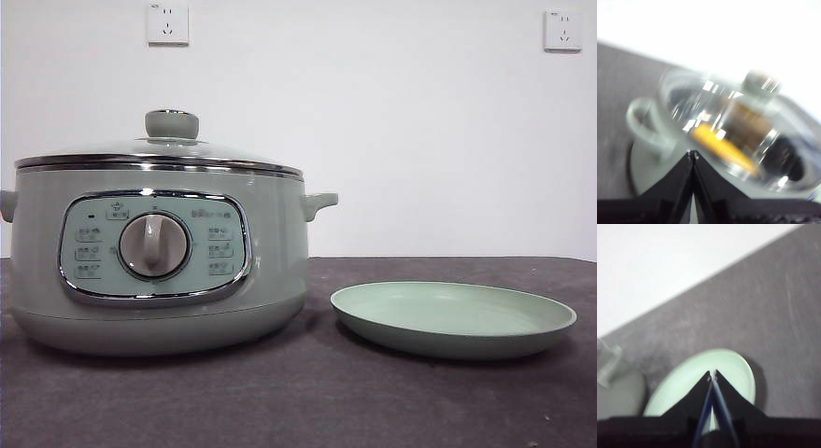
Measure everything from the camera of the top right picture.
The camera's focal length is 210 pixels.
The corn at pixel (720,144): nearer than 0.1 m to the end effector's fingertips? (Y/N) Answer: N.
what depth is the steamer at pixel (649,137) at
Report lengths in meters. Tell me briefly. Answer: Around 0.208 m.
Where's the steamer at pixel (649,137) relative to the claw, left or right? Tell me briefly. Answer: Left, no doubt.
